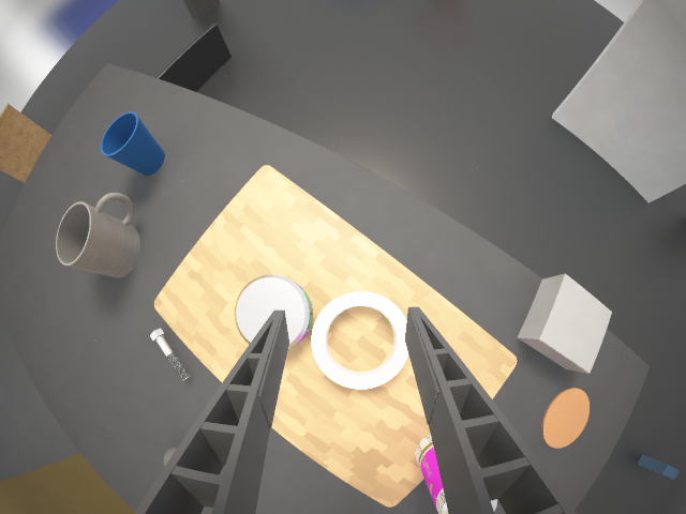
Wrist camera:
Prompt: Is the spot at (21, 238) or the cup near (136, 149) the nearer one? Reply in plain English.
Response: Should be the cup near (136, 149).

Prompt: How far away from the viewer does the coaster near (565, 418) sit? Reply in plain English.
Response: 11.2 inches or so.

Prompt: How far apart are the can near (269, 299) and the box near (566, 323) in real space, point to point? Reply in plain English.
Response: It's about 13.3 inches.

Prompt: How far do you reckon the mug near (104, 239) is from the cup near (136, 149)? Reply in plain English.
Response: ~5.2 inches

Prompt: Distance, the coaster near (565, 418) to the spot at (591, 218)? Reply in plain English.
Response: roughly 53.1 inches

